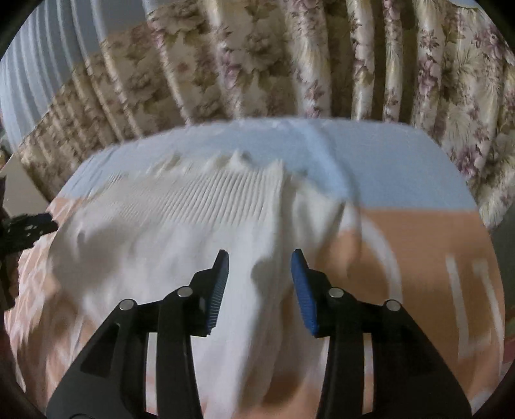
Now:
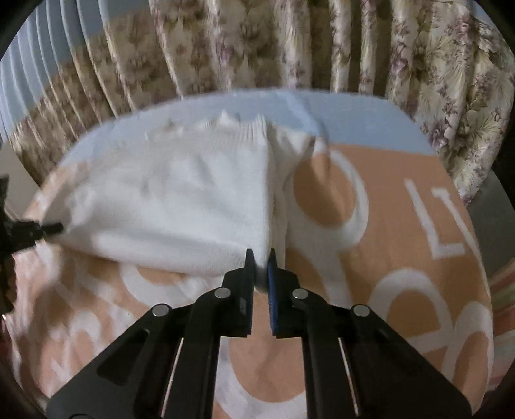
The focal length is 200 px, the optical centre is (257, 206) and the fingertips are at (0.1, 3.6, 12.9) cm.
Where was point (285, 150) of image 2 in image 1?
[302, 229]
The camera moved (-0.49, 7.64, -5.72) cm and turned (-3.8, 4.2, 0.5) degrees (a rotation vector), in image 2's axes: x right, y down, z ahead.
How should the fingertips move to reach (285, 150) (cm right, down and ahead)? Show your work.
Match in image 1: (302, 229)
Lens distortion: small
With the camera's turn undone = (302, 229) rotated by (3.8, -4.2, -0.5) degrees = (287, 215)
Parallax in y = 215 - 150 = 65 px
Pixels from centre = 215 - 206 = 9 px
Depth = (focal length · move down - pixels from centre · move ahead) / parallax = (200 · 7.64 - 9 · (-5.72)) / 65 = (1528 - (-51.48)) / 65 = 1579.48 / 65 = 24.3 cm
Right of the camera ≈ 3.5 cm
Down from the camera ≈ -7.0 cm
Offset = (right, down, depth) - fingertips = (3.5, -7.0, 24.3) - (0.1, 3.6, 12.9) = (3.4, -10.6, 11.4) cm
Between the fingers? no
